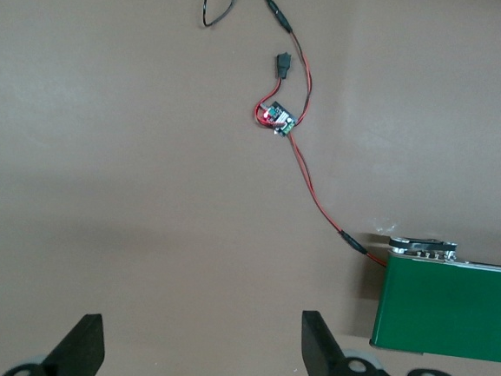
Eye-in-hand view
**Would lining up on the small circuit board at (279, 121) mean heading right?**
Yep.

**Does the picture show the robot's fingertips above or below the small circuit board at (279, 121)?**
Below.

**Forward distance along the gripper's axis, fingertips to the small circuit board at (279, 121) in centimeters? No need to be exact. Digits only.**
39

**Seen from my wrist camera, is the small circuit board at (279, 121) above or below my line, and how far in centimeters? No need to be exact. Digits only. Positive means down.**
-14

